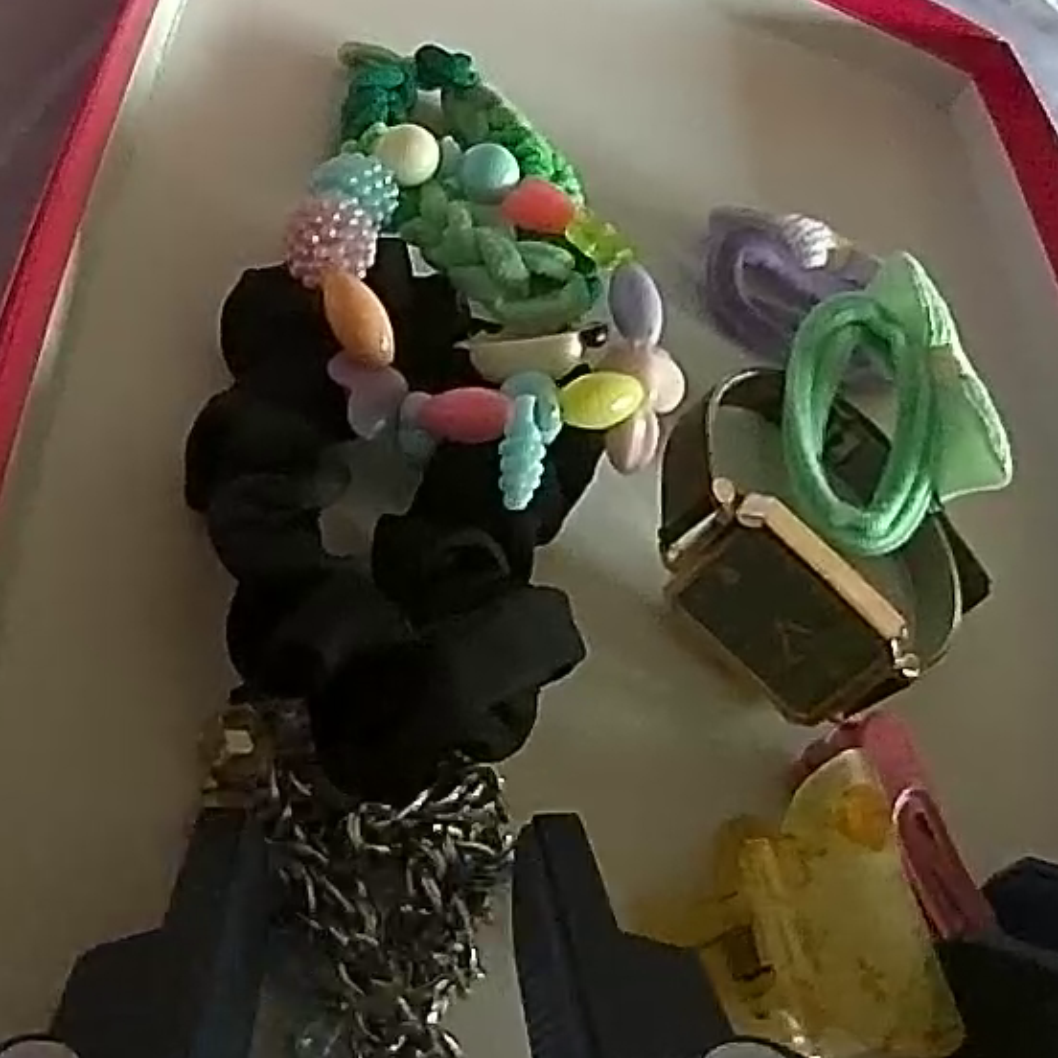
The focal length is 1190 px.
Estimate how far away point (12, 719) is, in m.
0.134
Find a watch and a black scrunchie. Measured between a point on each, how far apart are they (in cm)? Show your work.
Watch: at (828, 631), depth: about 15.9 cm
Black scrunchie: at (414, 658), depth: about 12.6 cm
Difference across the image: about 5.9 cm
Depth difference = 15.9 - 12.6 = 3.3 cm
Total distance = sqrt(difference across the image^2 + depth difference^2) = sqrt(5.9^2 + 3.3^2) = 6.8 cm
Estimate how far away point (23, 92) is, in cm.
17.2
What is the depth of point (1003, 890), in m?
0.154
